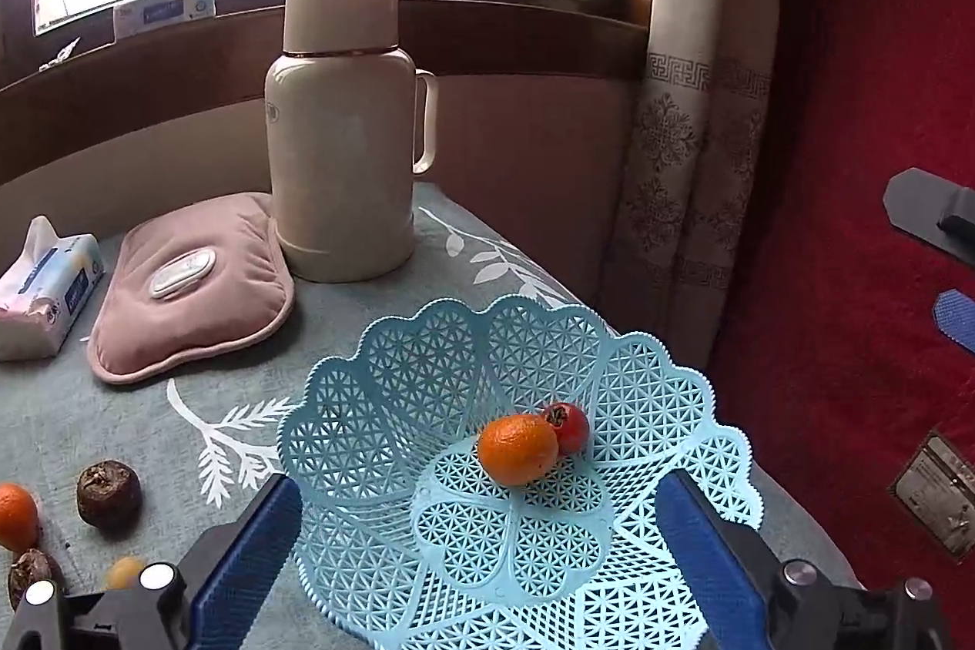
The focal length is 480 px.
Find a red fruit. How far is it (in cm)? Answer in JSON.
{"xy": [570, 425], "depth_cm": 24.6}
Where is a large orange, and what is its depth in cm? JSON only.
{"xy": [514, 449], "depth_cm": 22.0}
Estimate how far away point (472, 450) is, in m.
0.258
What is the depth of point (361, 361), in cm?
24.2
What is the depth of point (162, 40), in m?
0.361
